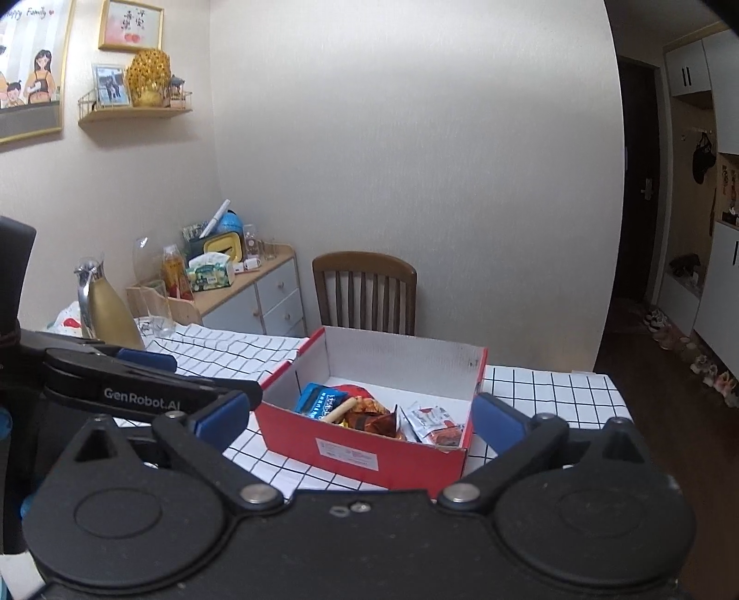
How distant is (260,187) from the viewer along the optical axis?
131.8 centimetres

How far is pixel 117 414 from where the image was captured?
0.384ft

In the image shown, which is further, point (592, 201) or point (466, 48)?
point (592, 201)

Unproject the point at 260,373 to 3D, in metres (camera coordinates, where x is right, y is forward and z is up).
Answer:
(-0.199, 0.649, -0.115)

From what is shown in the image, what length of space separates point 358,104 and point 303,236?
0.57m

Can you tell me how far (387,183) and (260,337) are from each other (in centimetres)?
73.2

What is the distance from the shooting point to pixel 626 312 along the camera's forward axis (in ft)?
7.23

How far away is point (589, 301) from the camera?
3.662ft

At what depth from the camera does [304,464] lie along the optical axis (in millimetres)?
446

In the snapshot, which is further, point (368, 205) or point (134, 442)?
point (368, 205)

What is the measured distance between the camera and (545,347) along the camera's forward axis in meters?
1.25

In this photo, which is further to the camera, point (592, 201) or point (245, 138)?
point (245, 138)

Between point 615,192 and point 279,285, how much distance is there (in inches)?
51.72

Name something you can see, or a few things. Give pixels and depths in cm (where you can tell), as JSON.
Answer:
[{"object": "clear glass", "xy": [160, 309]}, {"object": "gold jug", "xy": [109, 309], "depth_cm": 55.4}]

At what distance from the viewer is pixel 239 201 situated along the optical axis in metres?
1.37

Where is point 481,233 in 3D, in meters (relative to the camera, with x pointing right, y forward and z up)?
(0.425, 1.149, 0.289)

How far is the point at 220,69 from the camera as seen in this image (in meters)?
1.12

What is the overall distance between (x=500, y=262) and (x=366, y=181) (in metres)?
0.57
